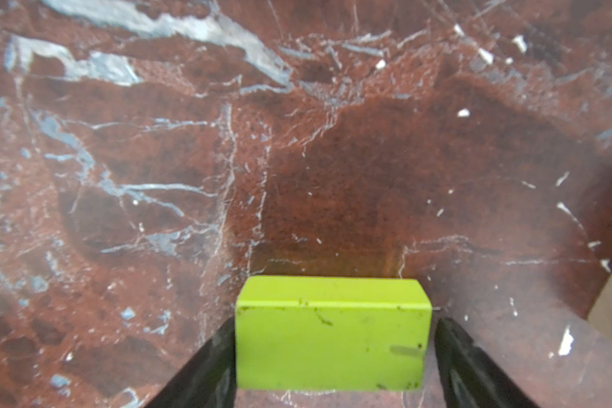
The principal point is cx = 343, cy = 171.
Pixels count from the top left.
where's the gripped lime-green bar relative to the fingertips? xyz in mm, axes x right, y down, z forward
(-2, -6, -12)

